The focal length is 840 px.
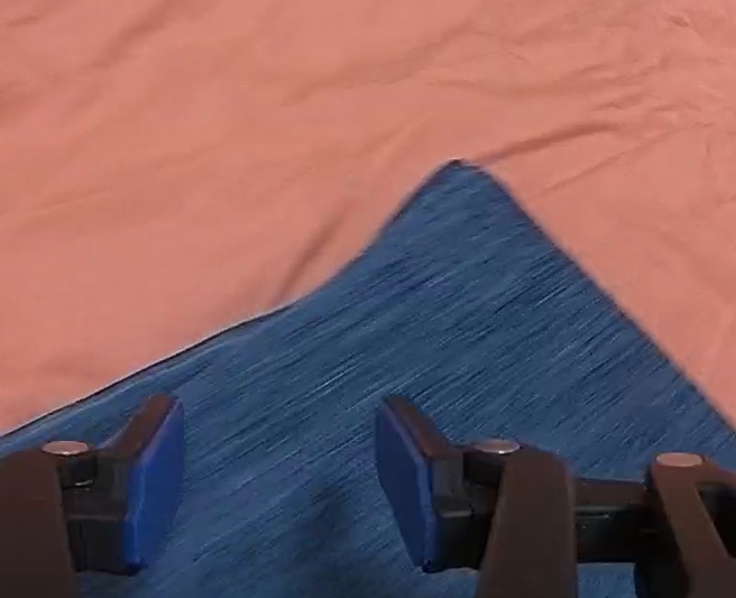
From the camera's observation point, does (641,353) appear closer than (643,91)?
Yes

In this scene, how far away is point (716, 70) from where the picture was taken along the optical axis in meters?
0.369

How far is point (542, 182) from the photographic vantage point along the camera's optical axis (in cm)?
30.8

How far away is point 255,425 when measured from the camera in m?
0.219

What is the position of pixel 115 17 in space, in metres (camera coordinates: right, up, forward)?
(-0.107, 0.120, 0.328)

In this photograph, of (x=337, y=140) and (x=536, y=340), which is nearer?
(x=536, y=340)

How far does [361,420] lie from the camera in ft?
0.736

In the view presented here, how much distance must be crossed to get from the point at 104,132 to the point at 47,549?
24.1 centimetres

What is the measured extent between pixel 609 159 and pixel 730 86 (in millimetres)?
99

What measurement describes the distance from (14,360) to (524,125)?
0.697 ft

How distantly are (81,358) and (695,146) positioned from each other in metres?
0.258

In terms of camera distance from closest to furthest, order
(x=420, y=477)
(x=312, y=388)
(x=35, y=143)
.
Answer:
(x=420, y=477)
(x=312, y=388)
(x=35, y=143)

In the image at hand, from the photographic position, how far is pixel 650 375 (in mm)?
241

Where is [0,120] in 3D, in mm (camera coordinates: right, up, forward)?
(-139, 67, 288)

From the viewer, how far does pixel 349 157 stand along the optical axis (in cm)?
30.4

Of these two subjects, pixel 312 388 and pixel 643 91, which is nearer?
pixel 312 388

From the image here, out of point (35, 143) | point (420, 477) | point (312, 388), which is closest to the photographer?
point (420, 477)

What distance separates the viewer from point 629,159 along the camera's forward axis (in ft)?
1.054

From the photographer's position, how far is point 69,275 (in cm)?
25.5

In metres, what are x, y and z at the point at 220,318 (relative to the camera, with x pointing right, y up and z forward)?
(-0.045, -0.006, 0.254)

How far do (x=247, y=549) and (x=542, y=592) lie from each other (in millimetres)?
142

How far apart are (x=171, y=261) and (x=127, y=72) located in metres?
0.098

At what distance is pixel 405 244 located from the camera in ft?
0.832
